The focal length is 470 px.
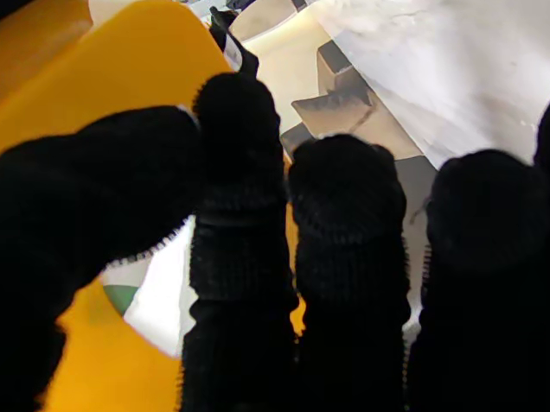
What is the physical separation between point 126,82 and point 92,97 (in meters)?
0.011

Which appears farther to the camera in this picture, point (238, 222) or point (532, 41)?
point (532, 41)

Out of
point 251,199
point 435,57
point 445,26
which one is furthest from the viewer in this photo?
point 435,57

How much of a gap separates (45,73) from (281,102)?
70.9 centimetres

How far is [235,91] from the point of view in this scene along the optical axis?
96 millimetres

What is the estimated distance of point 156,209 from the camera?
76 millimetres

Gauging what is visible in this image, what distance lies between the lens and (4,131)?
12.4 cm

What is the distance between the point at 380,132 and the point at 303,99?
0.169m

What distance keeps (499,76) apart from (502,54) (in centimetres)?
2.0

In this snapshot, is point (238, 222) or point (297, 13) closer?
point (238, 222)

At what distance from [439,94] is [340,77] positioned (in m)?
0.478

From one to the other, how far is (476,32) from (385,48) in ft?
0.746

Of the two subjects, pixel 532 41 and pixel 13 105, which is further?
pixel 532 41

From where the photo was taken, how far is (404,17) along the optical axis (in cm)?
30.7

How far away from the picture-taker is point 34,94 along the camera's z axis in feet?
0.413

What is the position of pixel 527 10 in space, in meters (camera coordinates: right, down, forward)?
(0.089, -0.069, 0.154)

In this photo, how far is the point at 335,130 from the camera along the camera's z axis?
72.8 cm

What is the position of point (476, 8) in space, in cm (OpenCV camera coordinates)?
(8.7, -8.6, 19.1)

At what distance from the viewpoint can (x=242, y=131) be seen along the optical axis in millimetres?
95

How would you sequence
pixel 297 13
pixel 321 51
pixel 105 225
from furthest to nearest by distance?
pixel 297 13, pixel 321 51, pixel 105 225

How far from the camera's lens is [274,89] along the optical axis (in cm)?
84.5

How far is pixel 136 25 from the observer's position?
13.9 centimetres

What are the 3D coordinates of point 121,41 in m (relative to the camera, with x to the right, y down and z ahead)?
(-0.041, -0.045, 0.137)
